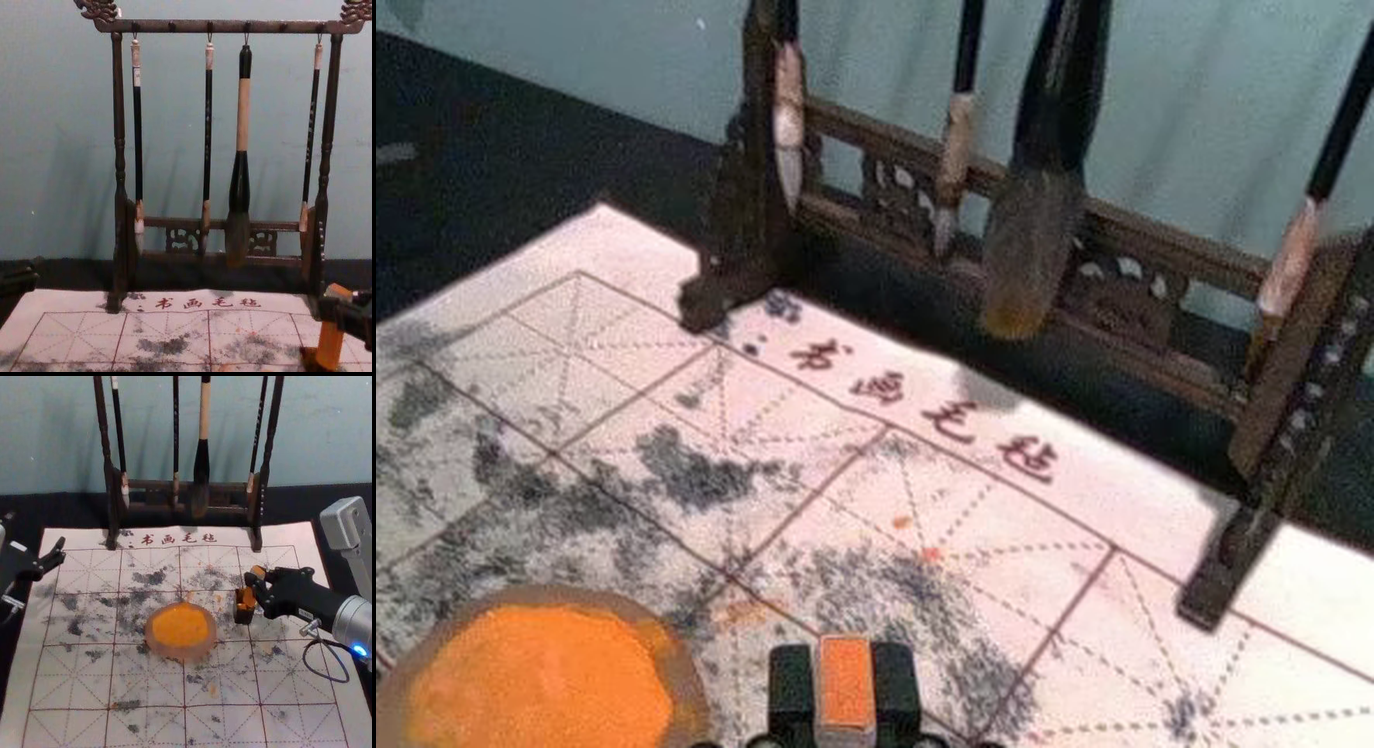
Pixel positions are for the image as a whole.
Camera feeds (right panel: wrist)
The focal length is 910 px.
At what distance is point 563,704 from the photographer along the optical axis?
25.7 centimetres

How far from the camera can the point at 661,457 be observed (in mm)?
363

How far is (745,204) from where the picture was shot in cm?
41.6

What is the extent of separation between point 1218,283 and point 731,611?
0.193 meters

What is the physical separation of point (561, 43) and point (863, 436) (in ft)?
1.379

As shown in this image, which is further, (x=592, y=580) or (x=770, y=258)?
(x=770, y=258)

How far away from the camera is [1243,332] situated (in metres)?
0.439

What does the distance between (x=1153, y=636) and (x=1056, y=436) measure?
0.313 ft

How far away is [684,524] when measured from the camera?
1.103ft

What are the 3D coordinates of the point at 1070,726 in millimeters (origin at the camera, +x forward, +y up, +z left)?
(280, -107, -59)

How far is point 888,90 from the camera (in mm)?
496

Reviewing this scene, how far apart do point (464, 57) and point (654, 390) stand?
0.457 meters

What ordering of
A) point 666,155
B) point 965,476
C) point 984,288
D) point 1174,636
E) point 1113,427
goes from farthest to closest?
point 666,155
point 1113,427
point 965,476
point 984,288
point 1174,636

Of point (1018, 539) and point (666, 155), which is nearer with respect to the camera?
point (1018, 539)

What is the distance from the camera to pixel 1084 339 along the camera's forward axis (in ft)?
1.129

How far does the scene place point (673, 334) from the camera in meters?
0.425

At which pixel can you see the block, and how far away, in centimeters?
(847, 713), 14.9 centimeters

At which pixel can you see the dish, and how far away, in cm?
(538,734), 25.0 cm

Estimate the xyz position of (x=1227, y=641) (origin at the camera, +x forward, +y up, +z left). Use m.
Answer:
(0.307, -0.088, -0.116)
